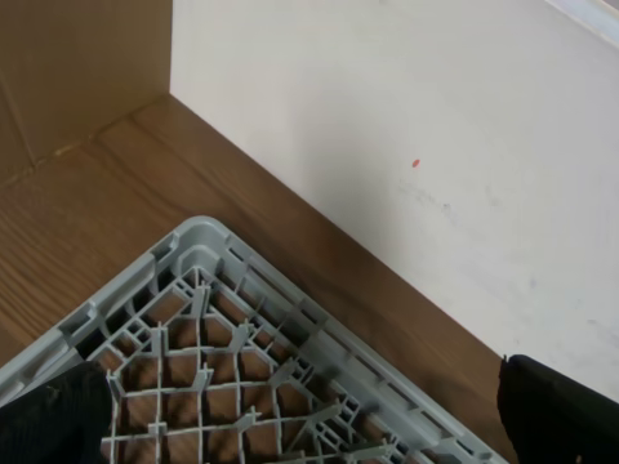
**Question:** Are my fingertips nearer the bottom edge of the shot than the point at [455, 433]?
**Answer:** no

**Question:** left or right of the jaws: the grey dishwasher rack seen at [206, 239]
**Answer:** left

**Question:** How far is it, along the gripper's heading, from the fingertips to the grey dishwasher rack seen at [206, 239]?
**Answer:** 31.5 cm

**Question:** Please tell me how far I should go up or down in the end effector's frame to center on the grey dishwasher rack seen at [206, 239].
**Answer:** down: 12.4 cm

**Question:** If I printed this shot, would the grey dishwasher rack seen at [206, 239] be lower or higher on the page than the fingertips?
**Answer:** higher

